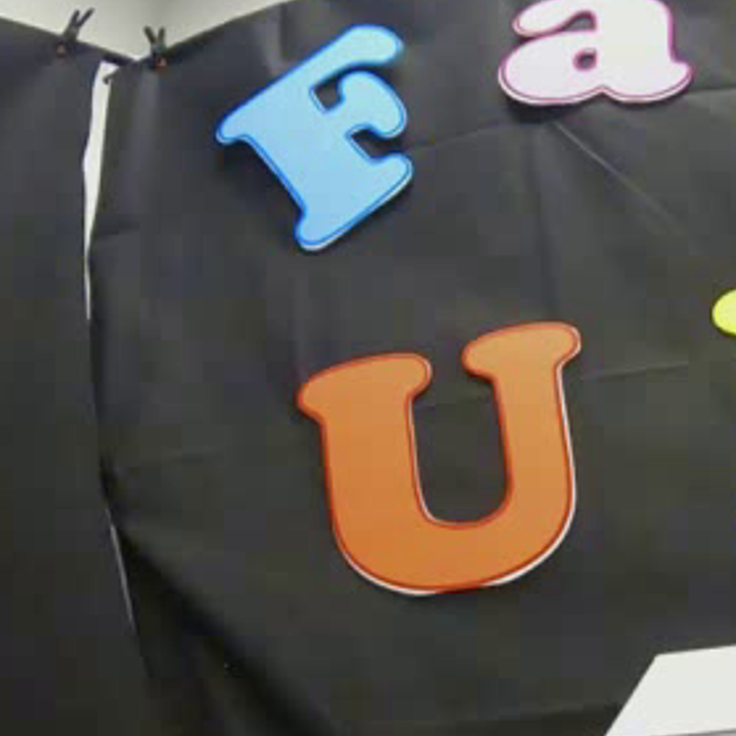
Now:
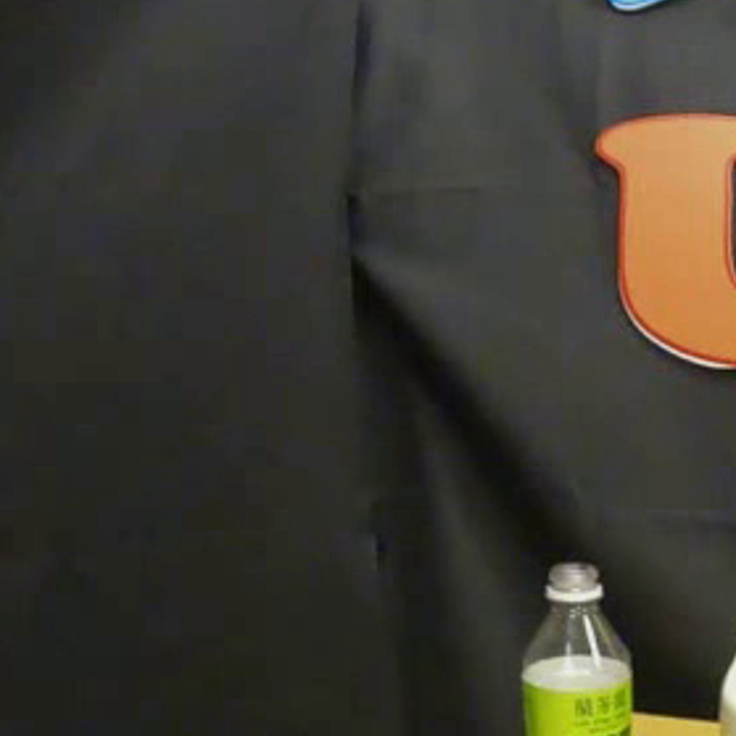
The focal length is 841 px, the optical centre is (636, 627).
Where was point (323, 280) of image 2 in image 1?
[97, 554]
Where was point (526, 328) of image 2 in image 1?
[264, 575]
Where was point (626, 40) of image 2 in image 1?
[315, 283]
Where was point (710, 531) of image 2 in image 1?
[443, 735]
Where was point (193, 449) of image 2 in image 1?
[18, 714]
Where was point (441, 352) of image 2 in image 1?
[202, 604]
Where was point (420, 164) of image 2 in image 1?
[161, 433]
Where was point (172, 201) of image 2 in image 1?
out of view
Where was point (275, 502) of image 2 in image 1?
out of view
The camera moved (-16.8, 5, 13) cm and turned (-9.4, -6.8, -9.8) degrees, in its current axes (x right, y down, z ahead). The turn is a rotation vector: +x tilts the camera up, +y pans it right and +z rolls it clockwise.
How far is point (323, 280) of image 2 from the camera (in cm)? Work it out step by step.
Same point in image 1: (97, 554)
Lens distortion: too large to triangulate
Depth by eye: about 68.1 cm
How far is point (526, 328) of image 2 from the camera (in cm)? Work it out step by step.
Same point in image 1: (264, 575)
Lens distortion: too large to triangulate
Depth by eye: about 72.2 cm
